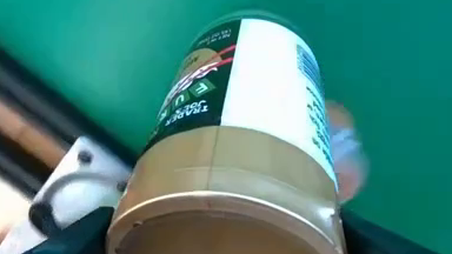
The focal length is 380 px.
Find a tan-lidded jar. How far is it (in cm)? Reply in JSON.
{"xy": [233, 171], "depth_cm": 7.6}
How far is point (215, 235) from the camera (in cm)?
8.0
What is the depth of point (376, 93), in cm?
20.2
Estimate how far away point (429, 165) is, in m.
0.217
